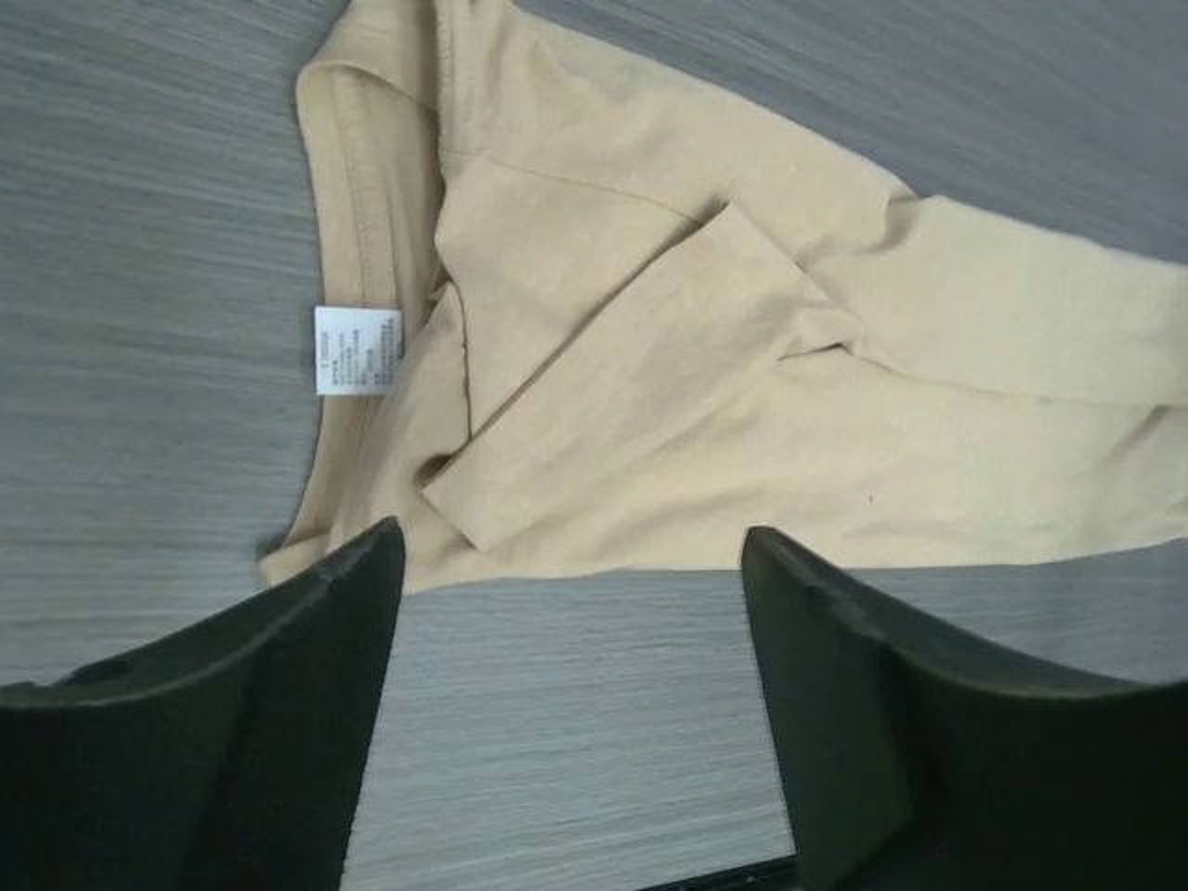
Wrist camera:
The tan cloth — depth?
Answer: Approximately 0.325 metres.
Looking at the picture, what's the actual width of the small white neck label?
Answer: About 0.029 metres.
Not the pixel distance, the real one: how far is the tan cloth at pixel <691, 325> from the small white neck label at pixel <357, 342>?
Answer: Estimated: 0.144 metres.
